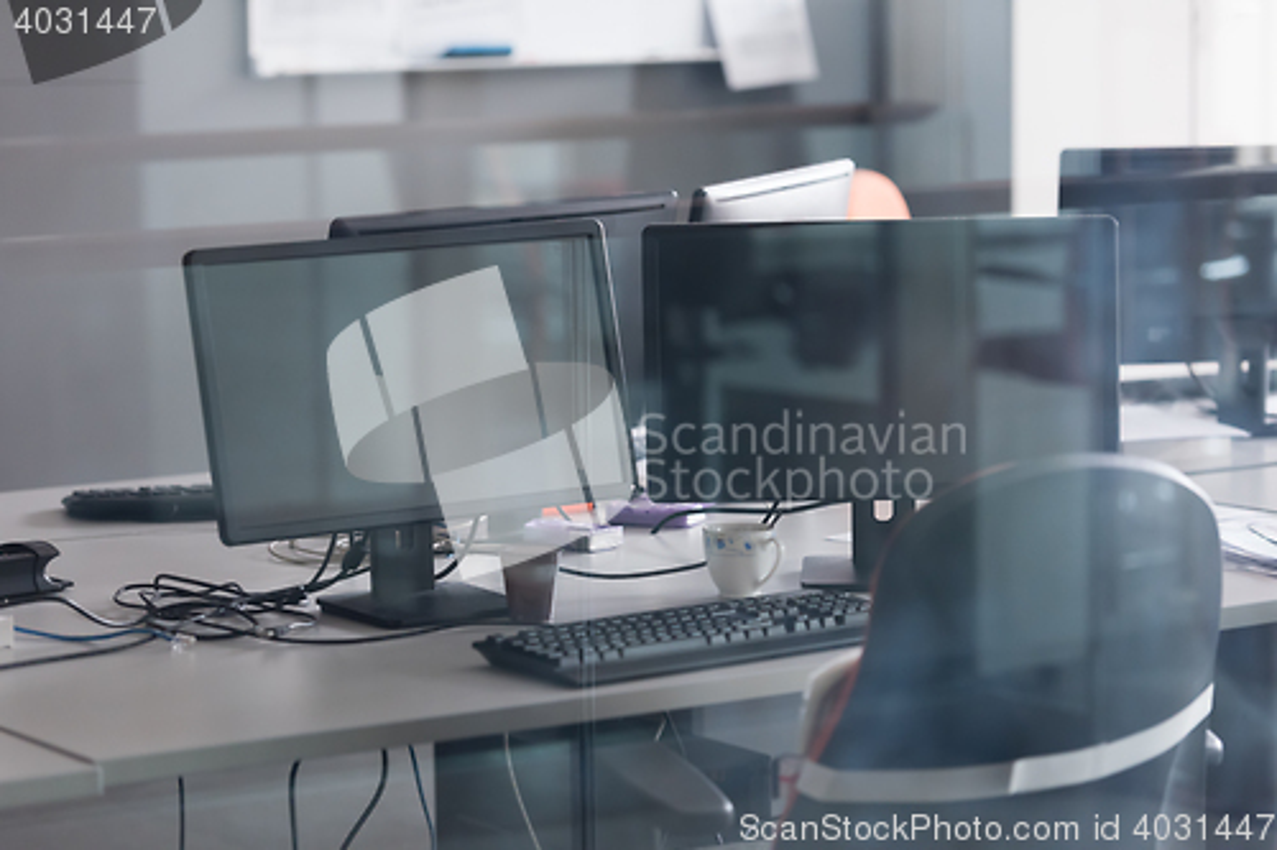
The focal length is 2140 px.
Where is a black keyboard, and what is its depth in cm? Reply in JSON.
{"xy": [685, 636], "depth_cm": 212.2}
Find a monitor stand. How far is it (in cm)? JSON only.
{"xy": [412, 585], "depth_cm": 235.7}
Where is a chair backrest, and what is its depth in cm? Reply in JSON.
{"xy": [1030, 649], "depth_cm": 183.9}
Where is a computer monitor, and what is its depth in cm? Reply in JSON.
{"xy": [874, 356], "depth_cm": 238.4}
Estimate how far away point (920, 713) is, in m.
1.843
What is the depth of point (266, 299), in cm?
229.6
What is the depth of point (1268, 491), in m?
2.285
